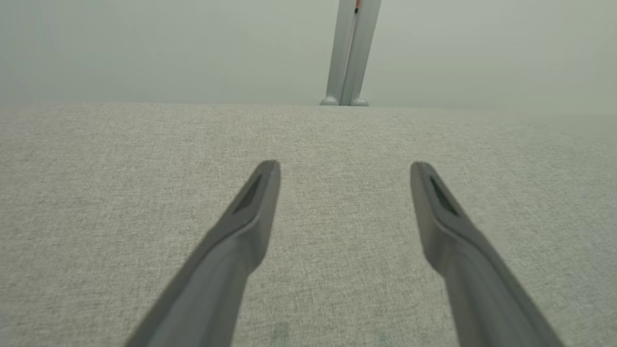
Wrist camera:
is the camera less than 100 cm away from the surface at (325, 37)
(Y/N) Y
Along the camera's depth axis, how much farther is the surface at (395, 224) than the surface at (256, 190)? 11.9 cm
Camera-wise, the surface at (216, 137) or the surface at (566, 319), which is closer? The surface at (566, 319)
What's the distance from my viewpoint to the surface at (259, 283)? 17.3 cm
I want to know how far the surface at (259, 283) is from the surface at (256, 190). 9.5 cm
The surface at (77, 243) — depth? 18.3 cm
